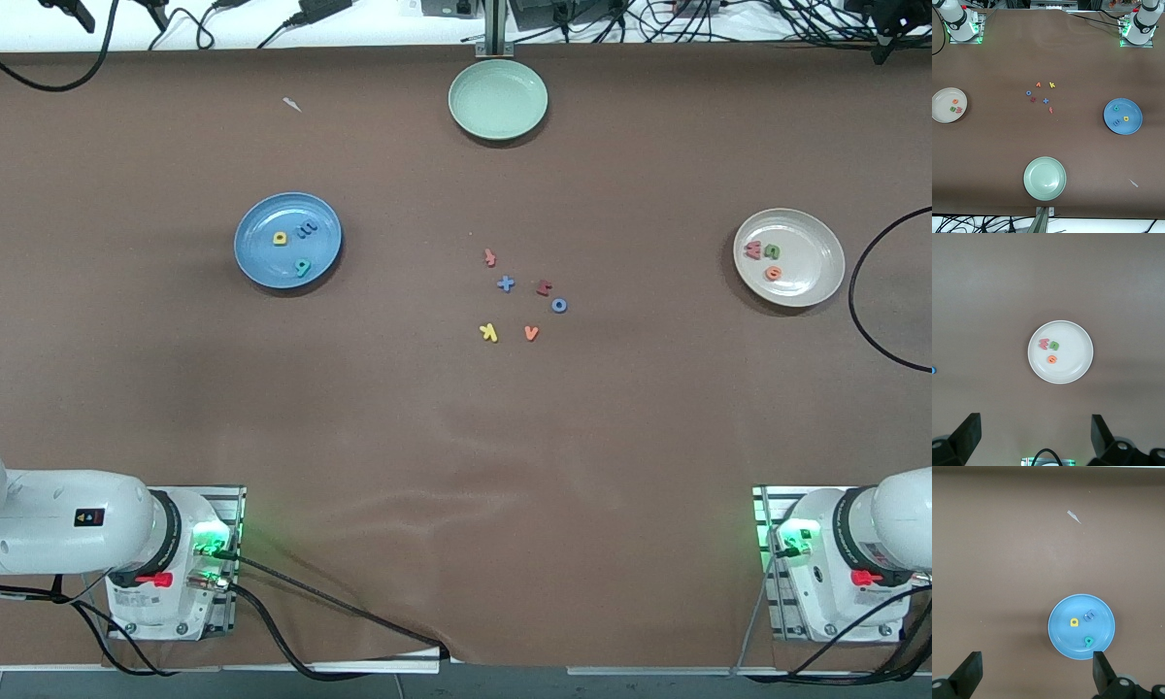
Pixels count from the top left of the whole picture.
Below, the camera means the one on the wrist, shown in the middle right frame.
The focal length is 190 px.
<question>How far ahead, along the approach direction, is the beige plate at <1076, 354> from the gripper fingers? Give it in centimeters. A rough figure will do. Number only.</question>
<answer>43</answer>
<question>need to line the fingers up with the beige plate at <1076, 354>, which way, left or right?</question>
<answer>right</answer>
